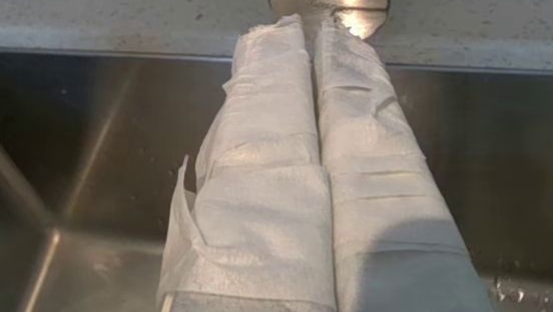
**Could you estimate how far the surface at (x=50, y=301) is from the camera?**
47.5 cm.

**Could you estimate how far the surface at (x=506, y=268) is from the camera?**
42.8 cm.

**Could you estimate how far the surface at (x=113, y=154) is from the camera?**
39.7 cm.

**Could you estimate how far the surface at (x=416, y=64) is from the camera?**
31.8 cm.

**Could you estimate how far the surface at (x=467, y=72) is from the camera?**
31.5 cm.

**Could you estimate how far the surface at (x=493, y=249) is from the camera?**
41.4 cm.

